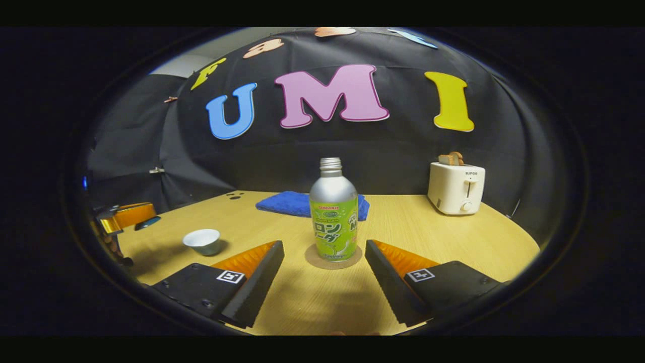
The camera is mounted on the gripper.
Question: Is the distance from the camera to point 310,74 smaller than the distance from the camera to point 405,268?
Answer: no

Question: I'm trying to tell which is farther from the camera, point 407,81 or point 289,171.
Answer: point 289,171

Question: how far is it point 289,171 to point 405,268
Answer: approx. 577 millimetres

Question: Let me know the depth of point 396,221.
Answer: approx. 362 millimetres

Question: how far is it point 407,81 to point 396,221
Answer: approx. 489 millimetres

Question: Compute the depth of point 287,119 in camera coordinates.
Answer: approx. 510 millimetres

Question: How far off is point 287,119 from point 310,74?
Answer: approx. 203 millimetres

